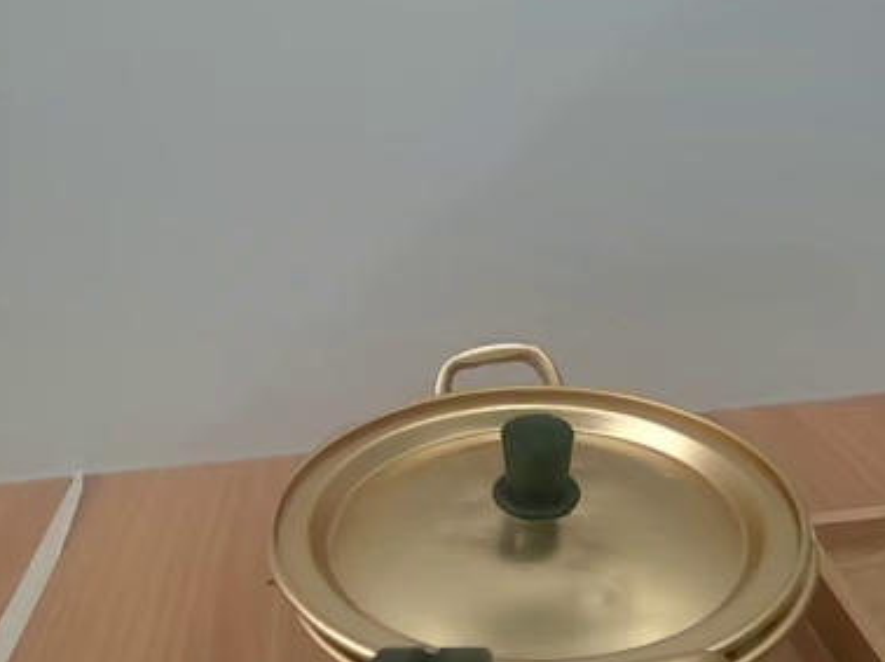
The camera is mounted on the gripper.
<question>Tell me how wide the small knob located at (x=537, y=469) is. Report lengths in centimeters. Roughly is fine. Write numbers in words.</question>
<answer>two centimetres</answer>
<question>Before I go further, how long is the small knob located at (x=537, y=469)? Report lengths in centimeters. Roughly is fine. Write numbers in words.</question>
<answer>three centimetres</answer>
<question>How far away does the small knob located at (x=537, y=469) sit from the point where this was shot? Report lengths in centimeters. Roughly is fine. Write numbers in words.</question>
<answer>twenty-eight centimetres</answer>
